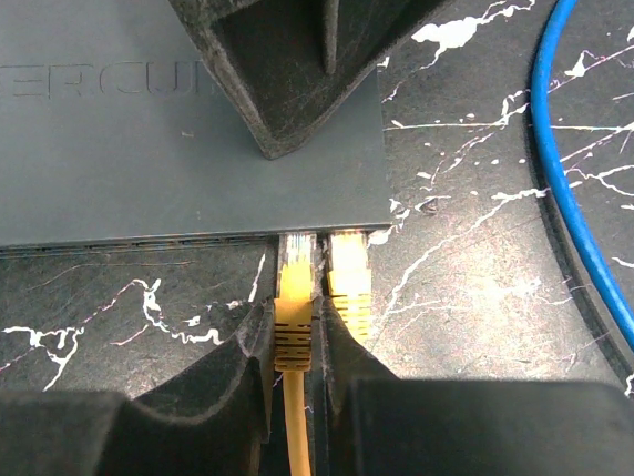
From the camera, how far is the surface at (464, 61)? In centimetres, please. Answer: 18.4
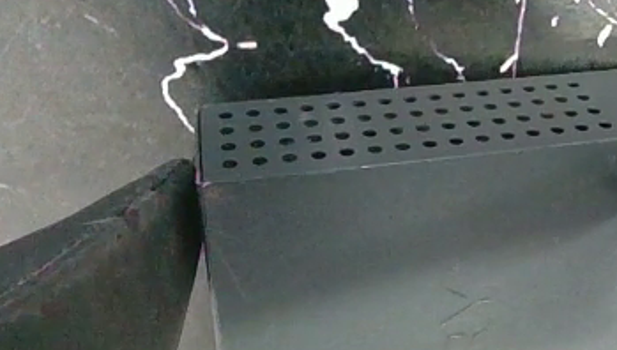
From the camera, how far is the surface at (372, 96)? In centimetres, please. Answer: 15.0
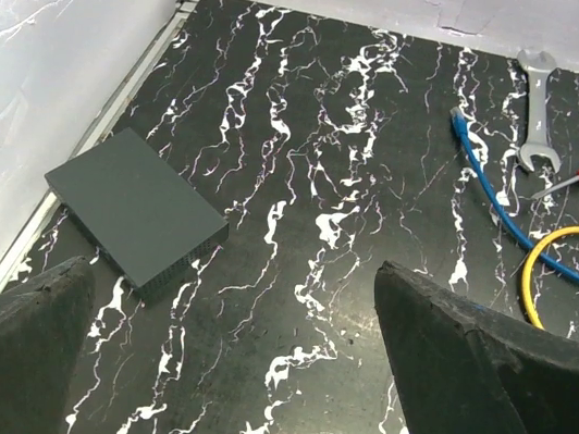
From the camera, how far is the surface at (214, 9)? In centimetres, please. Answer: 65.2
